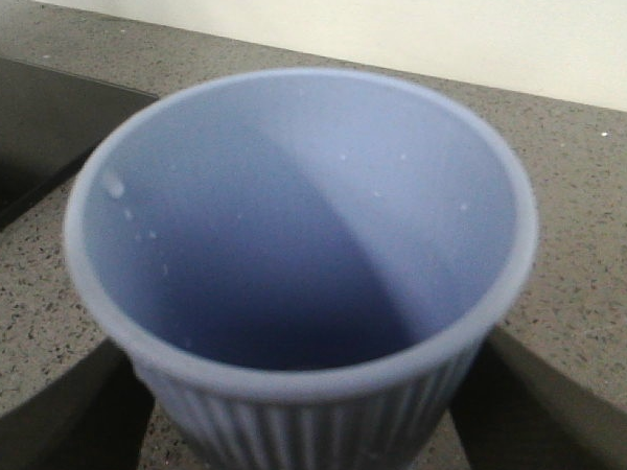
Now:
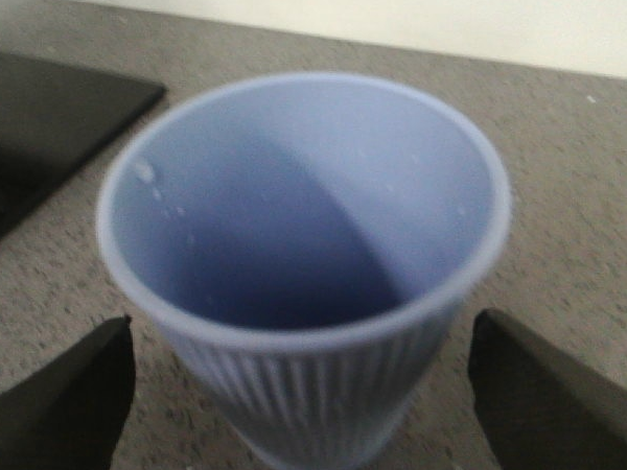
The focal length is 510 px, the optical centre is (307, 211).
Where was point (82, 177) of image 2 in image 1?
[63, 190]
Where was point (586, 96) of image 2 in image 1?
[600, 131]
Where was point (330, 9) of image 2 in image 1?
[336, 30]
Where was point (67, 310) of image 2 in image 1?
[31, 336]
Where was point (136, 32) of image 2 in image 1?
[135, 44]
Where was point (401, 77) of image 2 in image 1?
hidden
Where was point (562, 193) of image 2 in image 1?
[575, 233]
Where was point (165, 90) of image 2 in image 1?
hidden
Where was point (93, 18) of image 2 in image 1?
[93, 27]
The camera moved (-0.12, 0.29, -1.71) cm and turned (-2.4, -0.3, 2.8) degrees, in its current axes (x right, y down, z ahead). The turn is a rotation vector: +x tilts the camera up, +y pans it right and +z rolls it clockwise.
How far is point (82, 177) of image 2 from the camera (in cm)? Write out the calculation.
In image 1: (63, 190)
Lens distortion: small
With the camera's turn undone = (63, 190) rotated by (2.4, 0.3, -2.8) degrees = (65, 181)
Parallax in x = 65 - 82 = -17 px
Pixels from centre = 65 - 307 = -242 px
Depth = (focal length · move right - pixels from centre · move ahead) / parallax = (510 · (-0.12) - (-242) · (-1.71)) / (-17) = (-61.2 - 413.82) / (-17) = -475.02 / (-17) = 27.9 cm
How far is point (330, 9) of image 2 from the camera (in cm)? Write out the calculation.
In image 1: (336, 30)
Lens distortion: small
With the camera's turn undone = (336, 30) rotated by (2.4, 0.3, -2.8) degrees = (330, 4)
Parallax in y = 4 - 9 = -5 px, too small to triangulate
Estimated depth ≈ 37.5 cm
